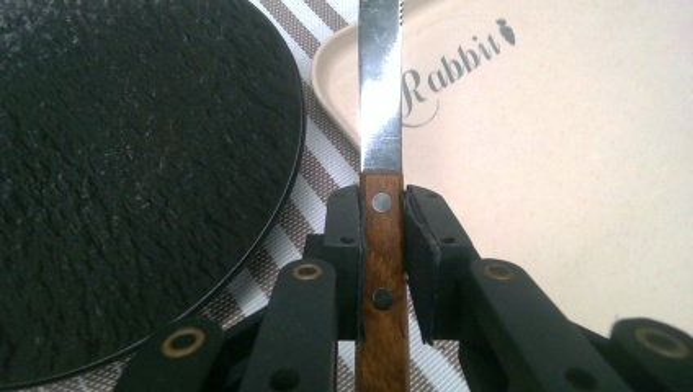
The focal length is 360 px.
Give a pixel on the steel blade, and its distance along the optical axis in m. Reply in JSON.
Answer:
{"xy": [380, 80], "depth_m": 0.105}

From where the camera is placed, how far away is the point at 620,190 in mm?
177

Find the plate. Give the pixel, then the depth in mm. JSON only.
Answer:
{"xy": [123, 172], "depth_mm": 160}

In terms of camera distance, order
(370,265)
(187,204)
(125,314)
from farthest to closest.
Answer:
(187,204) → (125,314) → (370,265)

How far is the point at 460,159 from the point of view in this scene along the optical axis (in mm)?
178

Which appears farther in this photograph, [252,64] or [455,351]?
[252,64]

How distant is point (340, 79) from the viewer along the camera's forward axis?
0.629 feet

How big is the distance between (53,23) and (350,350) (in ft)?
0.713

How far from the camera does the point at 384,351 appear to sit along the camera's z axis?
8.6 cm

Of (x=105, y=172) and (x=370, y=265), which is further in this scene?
(x=105, y=172)

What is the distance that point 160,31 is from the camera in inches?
7.30

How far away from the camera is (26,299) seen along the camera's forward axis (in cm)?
13.3

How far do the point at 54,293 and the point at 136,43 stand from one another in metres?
0.127

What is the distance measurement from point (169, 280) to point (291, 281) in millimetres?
94

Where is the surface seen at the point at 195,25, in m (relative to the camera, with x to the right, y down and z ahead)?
(-0.079, -0.090, 0.185)

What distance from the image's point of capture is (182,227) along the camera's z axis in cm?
14.8

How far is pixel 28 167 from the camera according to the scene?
0.158 meters

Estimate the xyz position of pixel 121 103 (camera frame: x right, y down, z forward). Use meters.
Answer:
(-0.110, -0.045, 0.173)

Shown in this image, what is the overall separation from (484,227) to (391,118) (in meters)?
0.090
